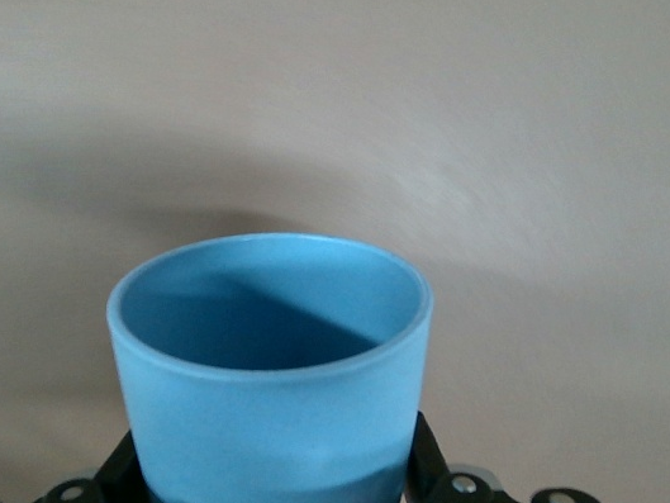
nearer the camera? point (x=644, y=70) or point (x=313, y=427)

Point (x=313, y=427)

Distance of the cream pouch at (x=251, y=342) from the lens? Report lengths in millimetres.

I don't see any cream pouch in this image.

How far back from the lens is point (x=533, y=283)? Report lengths in millimetres.

~230 mm

Of the cup at (x=272, y=388) and point (x=71, y=394), which has the smaller depth?

The cup at (x=272, y=388)

